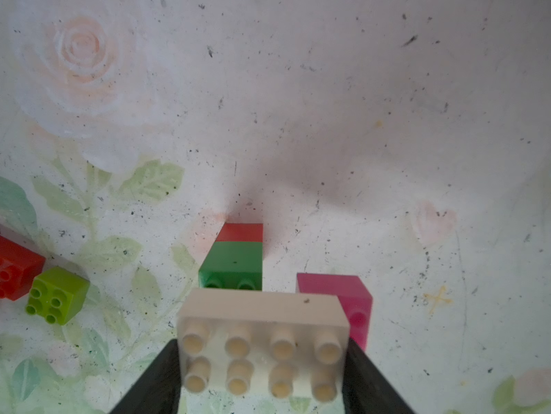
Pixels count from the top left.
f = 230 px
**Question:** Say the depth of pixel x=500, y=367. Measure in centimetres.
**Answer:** 22.8

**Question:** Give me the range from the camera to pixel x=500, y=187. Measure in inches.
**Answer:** 7.5

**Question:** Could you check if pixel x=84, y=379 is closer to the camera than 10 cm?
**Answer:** No.

